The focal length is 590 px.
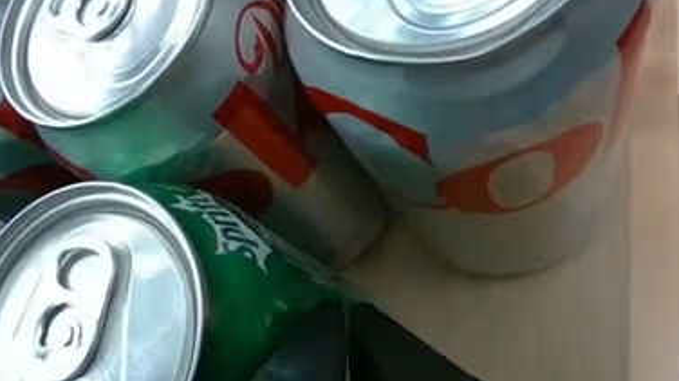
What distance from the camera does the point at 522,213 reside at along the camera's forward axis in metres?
0.132

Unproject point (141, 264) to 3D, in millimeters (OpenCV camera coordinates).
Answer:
(-34, 13, 98)

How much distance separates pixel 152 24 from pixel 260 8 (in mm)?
21

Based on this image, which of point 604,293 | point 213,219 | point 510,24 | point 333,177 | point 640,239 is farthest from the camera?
point 640,239

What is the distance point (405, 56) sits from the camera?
8.8cm

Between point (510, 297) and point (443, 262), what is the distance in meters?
0.023

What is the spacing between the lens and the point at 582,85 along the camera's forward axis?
0.306 feet

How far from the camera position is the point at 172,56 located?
10.5 cm

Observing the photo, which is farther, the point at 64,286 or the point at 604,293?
the point at 604,293

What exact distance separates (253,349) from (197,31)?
0.189ft

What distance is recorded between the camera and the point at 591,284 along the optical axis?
6.99 inches

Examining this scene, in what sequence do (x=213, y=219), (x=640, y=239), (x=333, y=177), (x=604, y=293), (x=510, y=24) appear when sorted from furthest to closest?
(x=640, y=239), (x=604, y=293), (x=333, y=177), (x=213, y=219), (x=510, y=24)

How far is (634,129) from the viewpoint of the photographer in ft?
1.106

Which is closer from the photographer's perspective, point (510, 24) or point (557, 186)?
point (510, 24)

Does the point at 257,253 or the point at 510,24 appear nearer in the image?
the point at 510,24

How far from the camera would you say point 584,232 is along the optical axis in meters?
0.167

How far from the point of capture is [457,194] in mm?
117

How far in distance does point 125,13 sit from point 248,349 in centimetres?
6.8

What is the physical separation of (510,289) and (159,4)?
0.132m

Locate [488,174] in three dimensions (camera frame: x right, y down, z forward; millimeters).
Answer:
(27, -3, 109)

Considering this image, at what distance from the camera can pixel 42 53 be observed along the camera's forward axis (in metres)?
0.117

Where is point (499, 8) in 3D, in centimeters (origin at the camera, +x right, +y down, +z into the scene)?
(2.2, -2.6, 8.6)

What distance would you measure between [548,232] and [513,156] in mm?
53
